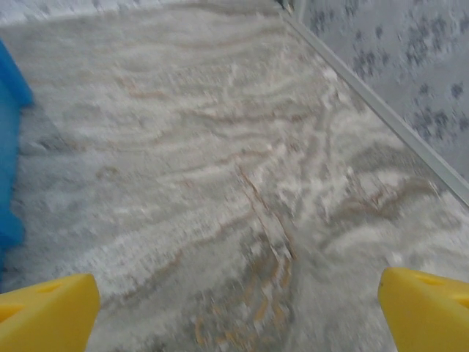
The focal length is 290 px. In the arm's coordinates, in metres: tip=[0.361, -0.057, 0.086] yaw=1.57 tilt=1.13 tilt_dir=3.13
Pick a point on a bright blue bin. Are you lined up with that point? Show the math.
Bright blue bin: at (15, 92)
Spot straight below the gripper: (235, 330)
Error right in the image ≈ -0.176 m
Error up in the image ≈ 0.168 m
Image right, in the arm's axes = (cos(yaw), sin(yaw)) = (cos(1.57), sin(1.57)) = (0.001, 1.000)
Image up, in the arm's axes = (-sin(yaw), cos(yaw)) = (-1.000, 0.001)
Move = error right × image right + error up × image up = -0.176 × (0.001, 1.000) + 0.168 × (-1.000, 0.001) = (-0.168, -0.176) m
New position = tip + move = (0.361, -0.057) + (-0.168, -0.176) = (0.193, -0.233) m
Distance to move = √((-0.168)² + (-0.176)²) = 0.243 m
Lined up (within 0.02 m)? 0.243 ≥ 0.02, so no
